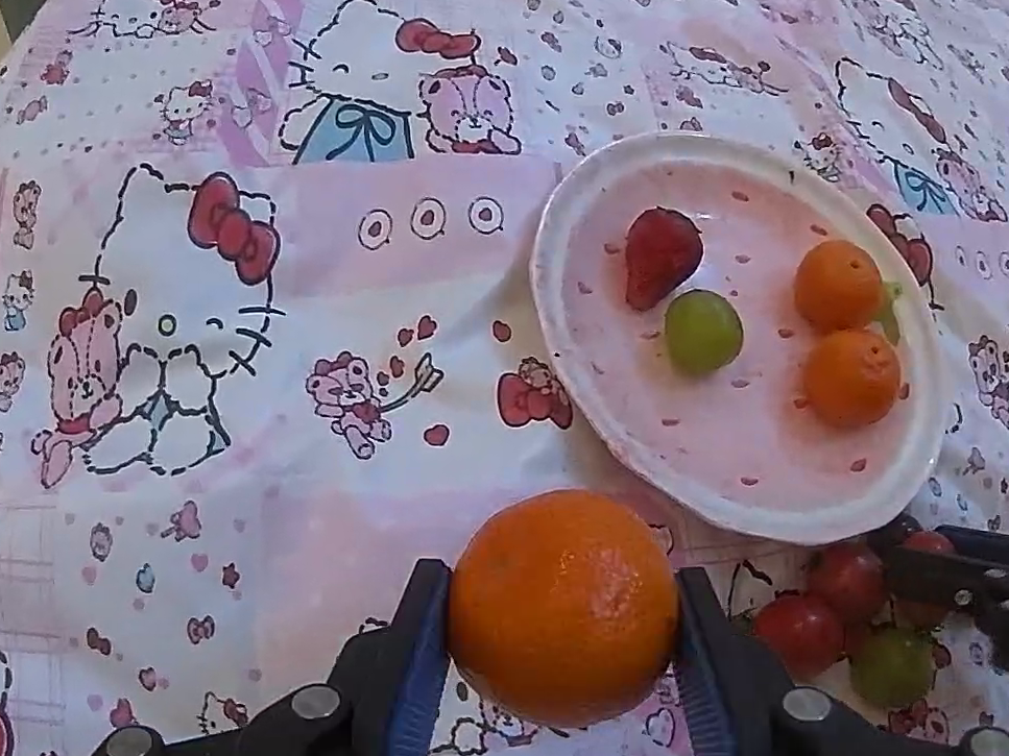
If a lamp at the camera lit two equally pale objects, which would get less light, the strawberry seen at [661, 246] or the orange seen at [562, 589]?
The strawberry.
Scanning upward from the bottom edge of the image, which of the green grape seen at [701, 325] or the orange seen at [562, 589] do you hit first?
The orange.
